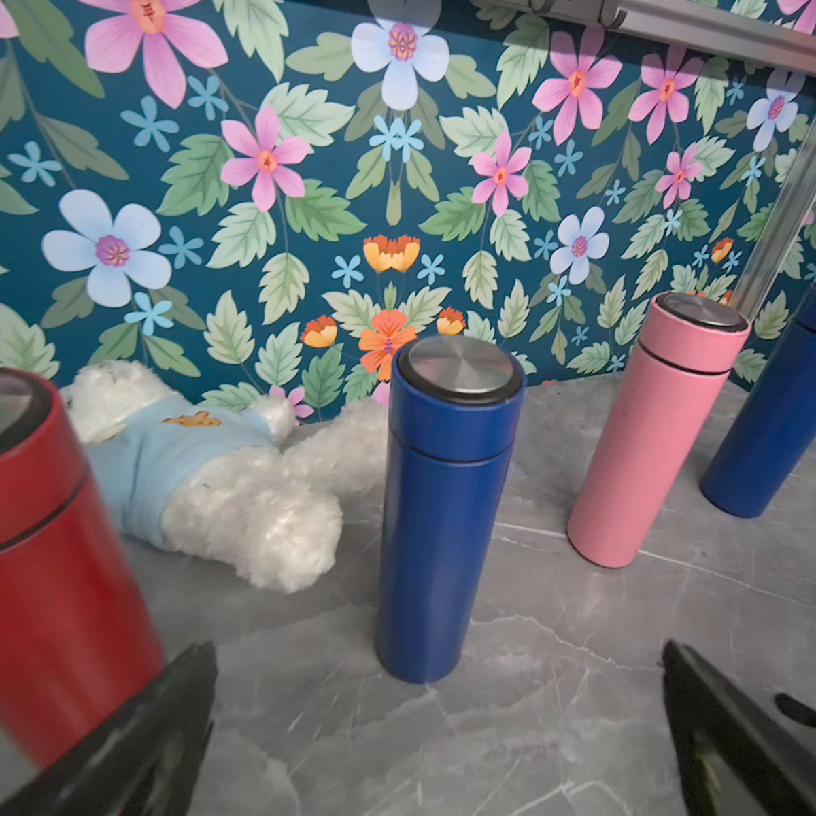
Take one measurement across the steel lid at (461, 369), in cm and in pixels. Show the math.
True span ≈ 5.7 cm
Edges: (401, 353), (521, 386)
Span in the image = √((521 - 401)² + (386 - 353)²) = 124 px
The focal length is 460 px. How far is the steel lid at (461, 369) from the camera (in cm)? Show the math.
Depth = focal length × true span / span in the image = 460 × 5.7 / 124 = 21.1 cm
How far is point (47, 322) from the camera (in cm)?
39.2
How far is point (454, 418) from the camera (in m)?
0.194
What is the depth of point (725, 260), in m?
0.707
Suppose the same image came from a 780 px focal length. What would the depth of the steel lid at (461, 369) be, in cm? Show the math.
Depth = focal length × true span / span in the image = 780 × 5.7 / 124 = 35.9 cm
